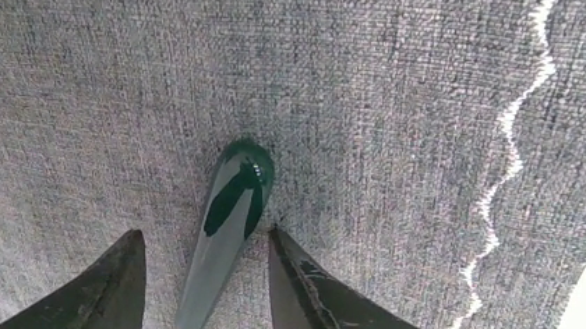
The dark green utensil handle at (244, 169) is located 28 mm from the end effector's fingertips.
